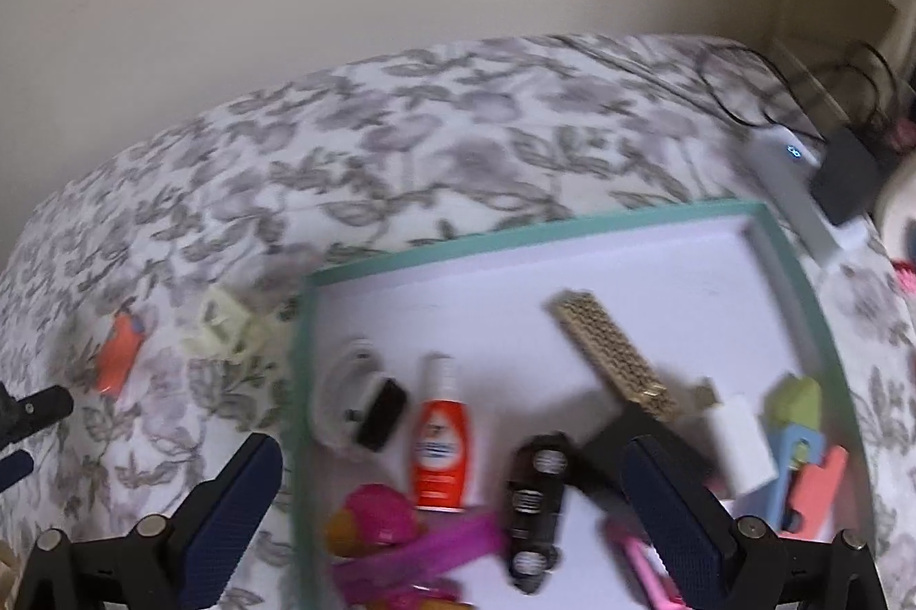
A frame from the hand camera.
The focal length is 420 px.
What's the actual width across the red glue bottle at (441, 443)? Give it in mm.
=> 26 mm
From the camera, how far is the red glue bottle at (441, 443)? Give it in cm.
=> 19.0 cm
